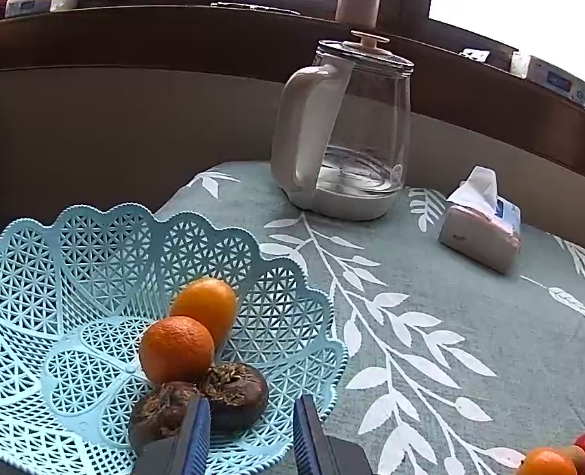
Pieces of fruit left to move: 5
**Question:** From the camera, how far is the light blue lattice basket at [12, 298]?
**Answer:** 213mm.

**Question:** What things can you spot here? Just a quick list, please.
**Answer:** Basket, fruit, glass kettle, tissue pack, patterned tablecloth, gripper fingers

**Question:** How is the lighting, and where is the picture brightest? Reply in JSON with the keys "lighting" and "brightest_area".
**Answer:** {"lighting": "daylight", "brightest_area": "top right"}

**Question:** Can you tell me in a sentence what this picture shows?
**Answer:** A gripper reaches over a table with a leaf-patterned cloth, where a blue lattice basket of fruit sits near a glass kettle and a pack of tissues.

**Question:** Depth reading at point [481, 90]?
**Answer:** 610mm.

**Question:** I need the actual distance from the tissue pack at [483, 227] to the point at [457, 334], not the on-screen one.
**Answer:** 169mm.

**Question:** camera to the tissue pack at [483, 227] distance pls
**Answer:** 442mm.

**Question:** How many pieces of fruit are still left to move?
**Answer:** 5 pieces

